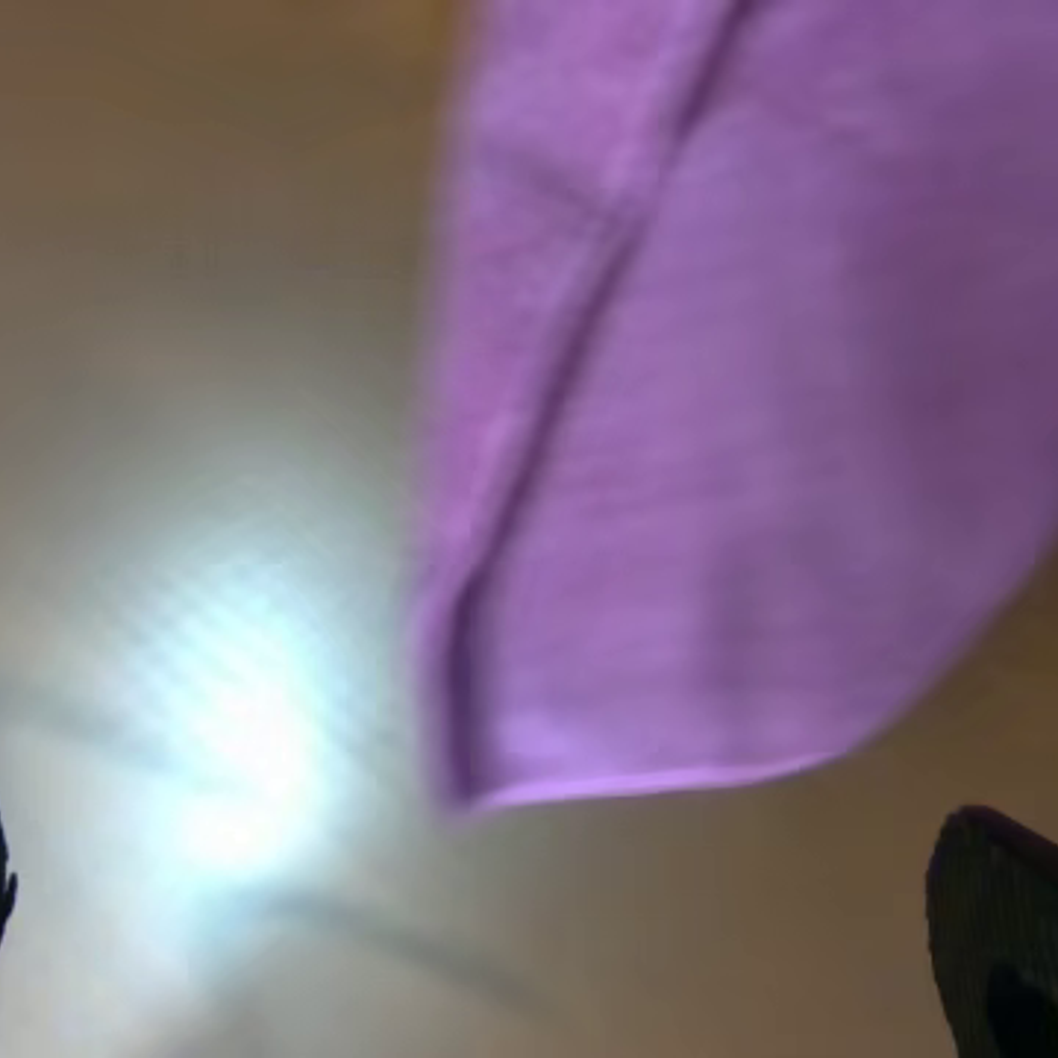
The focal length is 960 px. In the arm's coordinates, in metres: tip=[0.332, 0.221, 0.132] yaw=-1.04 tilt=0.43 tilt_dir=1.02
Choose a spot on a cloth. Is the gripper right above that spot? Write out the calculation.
Cloth: pixel (865, 236)
Spot straight below the gripper: (586, 639)
Gap right in the image ≈ 0.062 m
Gap up in the image ≈ 0.095 m
Image right, in the arm's axes = (cos(yaw), sin(yaw)) = (cos(-1.04), sin(-1.04)) = (0.506, -0.862)
Image up, in the arm's axes = (-sin(yaw), cos(yaw)) = (0.862, 0.506)
Move = gap right · image right + gap up · image up = 0.062 · (0.506, -0.862) + 0.095 · (0.862, 0.506) = (0.113, -0.005) m
New position = tip + move = (0.332, 0.221) + (0.113, -0.005) = (0.445, 0.216) m
Length of the move = √(0.113² + (-0.005)²) = 0.113 m
Lined up (within 0.02 m)? 0.113 ≥ 0.02, so no
